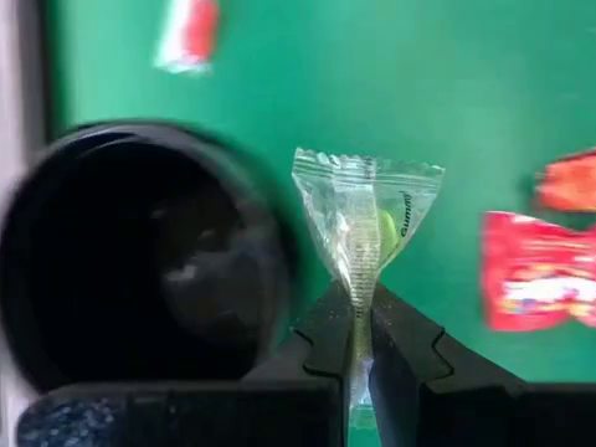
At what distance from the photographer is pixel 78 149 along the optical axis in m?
0.189

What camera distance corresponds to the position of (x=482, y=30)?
246mm

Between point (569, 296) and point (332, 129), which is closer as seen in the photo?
point (569, 296)

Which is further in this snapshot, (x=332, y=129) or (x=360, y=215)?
(x=332, y=129)

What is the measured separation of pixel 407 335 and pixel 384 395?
0.053ft

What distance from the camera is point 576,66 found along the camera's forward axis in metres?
0.233

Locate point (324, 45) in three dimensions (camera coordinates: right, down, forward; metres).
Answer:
(0.018, -0.120, 0.271)

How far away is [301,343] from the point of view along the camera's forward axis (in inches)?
2.74

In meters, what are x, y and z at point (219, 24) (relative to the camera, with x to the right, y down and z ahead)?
(-0.056, -0.142, 0.289)

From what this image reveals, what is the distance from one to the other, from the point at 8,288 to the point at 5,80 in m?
0.210

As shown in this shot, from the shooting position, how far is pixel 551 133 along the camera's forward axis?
0.237 m

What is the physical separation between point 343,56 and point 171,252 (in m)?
0.181

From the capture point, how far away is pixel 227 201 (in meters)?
0.270

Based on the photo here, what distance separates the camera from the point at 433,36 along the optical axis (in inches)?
9.97

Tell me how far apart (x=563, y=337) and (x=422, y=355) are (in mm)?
229

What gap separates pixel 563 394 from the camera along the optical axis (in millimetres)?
34

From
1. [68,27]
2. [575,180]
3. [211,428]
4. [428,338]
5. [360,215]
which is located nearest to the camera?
[211,428]
